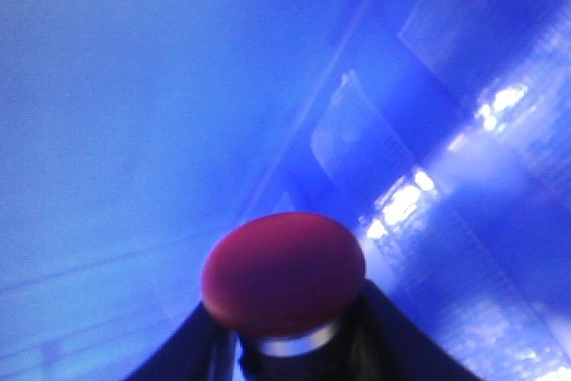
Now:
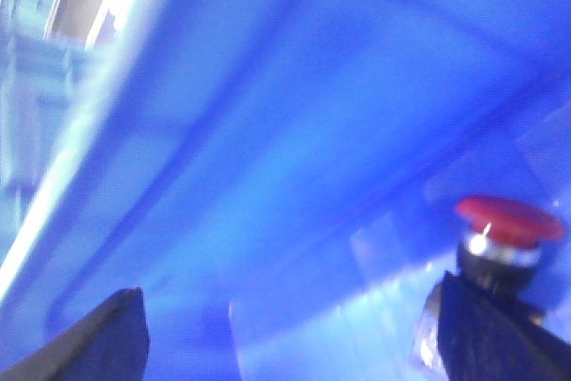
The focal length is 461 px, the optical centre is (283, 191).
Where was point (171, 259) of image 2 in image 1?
[34, 329]
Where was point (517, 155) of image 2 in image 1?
[411, 60]
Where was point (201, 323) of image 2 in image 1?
hidden
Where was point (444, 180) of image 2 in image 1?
[338, 128]
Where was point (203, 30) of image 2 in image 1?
out of view
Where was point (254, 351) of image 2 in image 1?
out of view
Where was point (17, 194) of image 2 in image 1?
out of view
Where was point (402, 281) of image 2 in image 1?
hidden
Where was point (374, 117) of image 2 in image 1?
[143, 69]
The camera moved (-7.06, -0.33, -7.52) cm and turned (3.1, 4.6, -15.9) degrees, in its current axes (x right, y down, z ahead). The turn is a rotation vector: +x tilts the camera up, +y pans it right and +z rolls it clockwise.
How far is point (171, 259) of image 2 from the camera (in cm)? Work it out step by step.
Same point in image 1: (34, 329)
Lens distortion: small
Corrected for the turn = (34, 329) rotated by (-3.1, -4.6, 15.9) degrees = (-54, 280)
Parallax in x = -54 - 171 = -225 px
Pixels from centre = -54 - 283 = -337 px
Depth = (focal length * move right - pixels from centre * move ahead) / parallax = (461 * (-7.06) - (-337) * (-7.52)) / (-225) = (-3254.66 - 2534.24) / (-225) = -5788.9 / (-225) = 25.7 cm
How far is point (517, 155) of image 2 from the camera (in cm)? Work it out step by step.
Same point in image 1: (411, 60)
Lens distortion: small
Corrected for the turn = (411, 60) rotated by (-3.1, -4.6, 15.9) degrees = (397, 122)
Parallax in x = 397 - 517 = -120 px
Pixels from centre = 397 - 283 = 114 px
Depth = (focal length * move right - pixels from centre * move ahead) / parallax = (461 * (-7.06) - 114 * (-7.52)) / (-120) = (-3254.66 - (-857.28)) / (-120) = -2397.38 / (-120) = 20.0 cm
